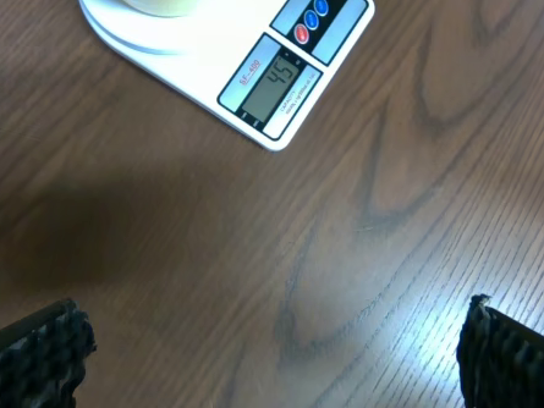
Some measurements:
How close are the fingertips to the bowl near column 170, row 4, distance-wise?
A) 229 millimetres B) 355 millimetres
A) 229 millimetres
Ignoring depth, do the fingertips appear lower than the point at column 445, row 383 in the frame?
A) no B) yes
A) no
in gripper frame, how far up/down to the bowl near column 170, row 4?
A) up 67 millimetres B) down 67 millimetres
A) up 67 millimetres
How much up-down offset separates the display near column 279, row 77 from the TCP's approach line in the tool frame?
up 15 millimetres
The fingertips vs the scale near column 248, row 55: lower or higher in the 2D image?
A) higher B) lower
B) lower
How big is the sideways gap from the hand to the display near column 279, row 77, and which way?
right 1 millimetre
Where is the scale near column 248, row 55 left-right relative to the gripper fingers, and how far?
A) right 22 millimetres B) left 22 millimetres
B) left 22 millimetres
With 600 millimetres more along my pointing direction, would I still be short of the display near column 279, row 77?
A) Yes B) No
B) No
